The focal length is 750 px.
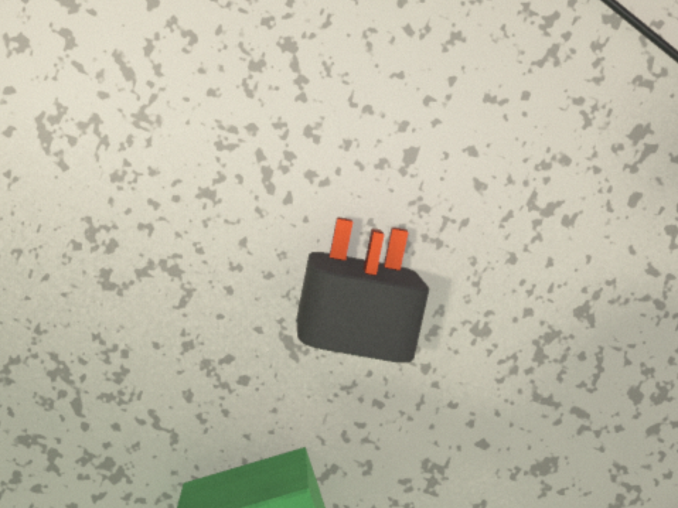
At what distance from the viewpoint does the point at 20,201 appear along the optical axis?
29.4 cm

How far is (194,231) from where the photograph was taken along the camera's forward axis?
0.301 m

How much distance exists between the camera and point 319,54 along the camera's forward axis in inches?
11.51

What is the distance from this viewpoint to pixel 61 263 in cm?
30.0

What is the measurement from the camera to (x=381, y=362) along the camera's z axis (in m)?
0.318

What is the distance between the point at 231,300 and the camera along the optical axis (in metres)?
0.308

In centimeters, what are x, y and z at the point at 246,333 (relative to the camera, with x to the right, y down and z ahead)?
(-3.9, 3.3, 31.1)

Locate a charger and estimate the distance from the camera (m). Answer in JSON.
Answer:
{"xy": [363, 299], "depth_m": 0.270}

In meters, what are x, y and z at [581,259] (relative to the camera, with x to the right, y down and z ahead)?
(0.099, 0.002, 0.316)

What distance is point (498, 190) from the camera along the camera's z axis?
0.308m

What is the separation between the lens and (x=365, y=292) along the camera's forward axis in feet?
0.884
